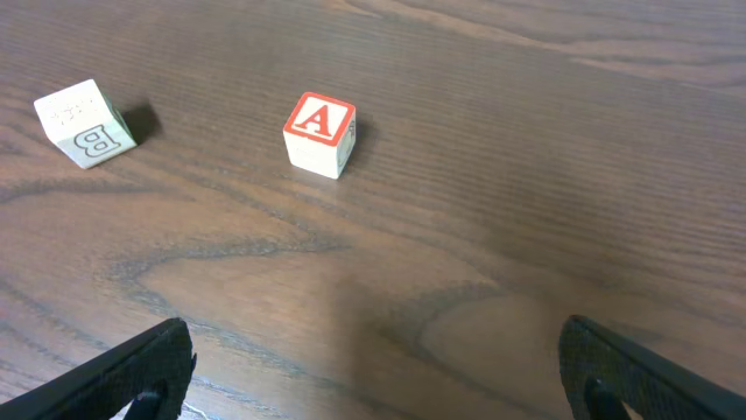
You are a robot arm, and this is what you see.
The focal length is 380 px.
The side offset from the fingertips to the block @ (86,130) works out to 14.6 cm to the left.
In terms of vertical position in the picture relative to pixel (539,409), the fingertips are further up.
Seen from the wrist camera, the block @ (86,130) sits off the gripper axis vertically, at 2.8 cm up.
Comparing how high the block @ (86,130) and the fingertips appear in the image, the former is higher.
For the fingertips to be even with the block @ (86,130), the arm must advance 11.9 cm.
